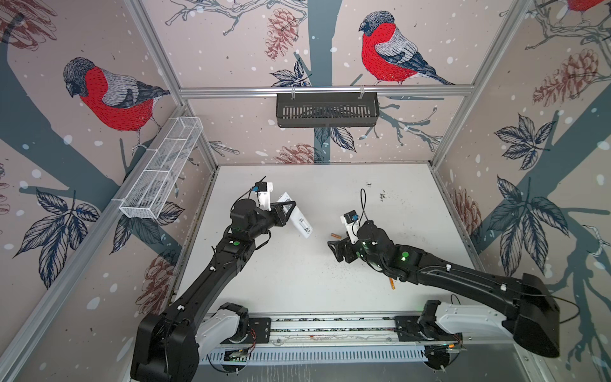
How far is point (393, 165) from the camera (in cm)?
127.5
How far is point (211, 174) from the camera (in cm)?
129.0
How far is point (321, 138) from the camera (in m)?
1.192
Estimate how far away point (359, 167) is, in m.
1.274
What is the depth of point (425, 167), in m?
1.244
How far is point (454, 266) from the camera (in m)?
0.507
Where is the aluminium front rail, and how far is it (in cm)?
(305, 331), 76.2 cm
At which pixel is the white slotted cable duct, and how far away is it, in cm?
(420, 355), 70.4 cm
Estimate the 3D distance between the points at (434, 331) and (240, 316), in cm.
54.0
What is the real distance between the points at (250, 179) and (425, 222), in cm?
86.3
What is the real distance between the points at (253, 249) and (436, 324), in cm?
53.7
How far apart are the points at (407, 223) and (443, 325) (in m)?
0.453
